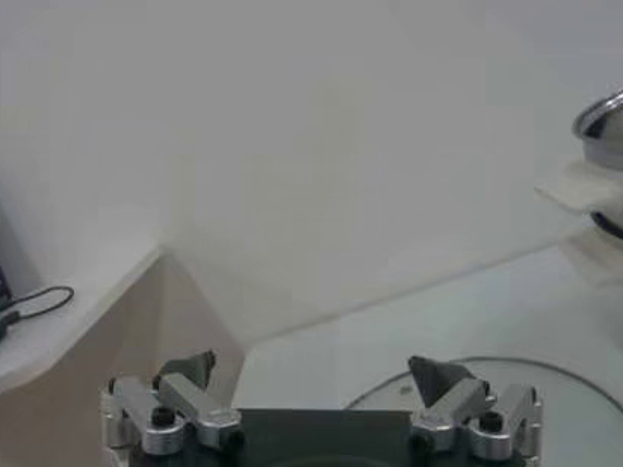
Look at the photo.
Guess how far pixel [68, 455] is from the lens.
87.9 cm
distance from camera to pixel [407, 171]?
68.9 cm
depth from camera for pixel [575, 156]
66.3 cm
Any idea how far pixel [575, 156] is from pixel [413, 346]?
33.2 cm
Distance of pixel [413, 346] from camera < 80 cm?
yes
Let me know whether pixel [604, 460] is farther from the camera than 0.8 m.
no
